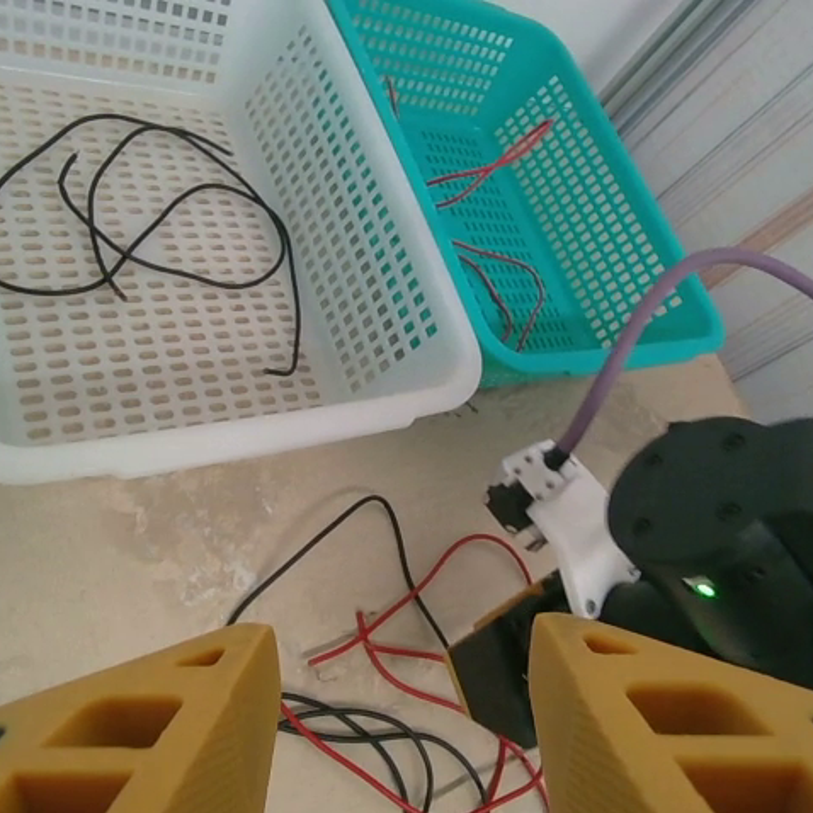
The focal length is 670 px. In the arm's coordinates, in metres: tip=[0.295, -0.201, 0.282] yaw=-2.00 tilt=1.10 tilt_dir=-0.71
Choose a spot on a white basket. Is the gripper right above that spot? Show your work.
White basket: at (22, 390)
Going straight down, the gripper lands at: (101, 763)
Error right in the picture ≈ -0.079 m
Error up in the picture ≈ 0.164 m
Picture right, in the arm's axes = (cos(yaw), sin(yaw)) = (cos(-2.00), sin(-2.00)) = (-0.416, -0.909)
Picture up, in the arm's axes = (-sin(yaw), cos(yaw)) = (0.909, -0.416)
Move = error right × picture right + error up × picture up = -0.079 × (-0.416, -0.909) + 0.164 × (0.909, -0.416) = (0.182, 0.004) m
Target = tip + move = (0.295, -0.201) + (0.182, 0.004) = (0.477, -0.197) m
Length of the move = √(0.182² + 0.004²) = 0.182 m
Lined up (within 0.02 m)? 0.182 ≥ 0.02, so no
